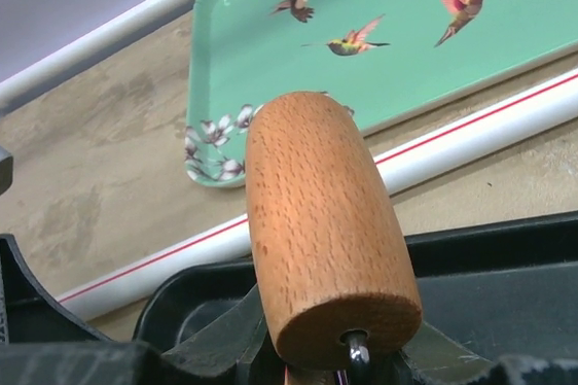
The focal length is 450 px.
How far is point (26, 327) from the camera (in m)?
0.230
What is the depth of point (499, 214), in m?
0.247
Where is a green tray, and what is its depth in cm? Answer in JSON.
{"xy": [565, 0], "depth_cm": 29.9}
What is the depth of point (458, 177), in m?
0.268
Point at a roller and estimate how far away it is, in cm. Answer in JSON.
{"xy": [337, 284], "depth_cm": 7.5}
